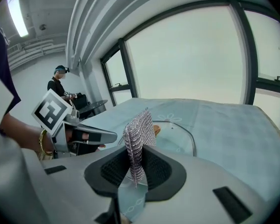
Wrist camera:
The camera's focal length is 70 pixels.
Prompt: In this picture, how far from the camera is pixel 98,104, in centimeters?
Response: Its depth is about 148 centimeters.

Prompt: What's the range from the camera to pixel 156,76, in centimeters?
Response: Pixel 156,76 sits about 105 centimeters away.

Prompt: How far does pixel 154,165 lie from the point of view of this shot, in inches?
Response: 3 inches from the camera.

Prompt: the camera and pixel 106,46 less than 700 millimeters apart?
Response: No

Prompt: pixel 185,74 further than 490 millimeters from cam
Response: Yes

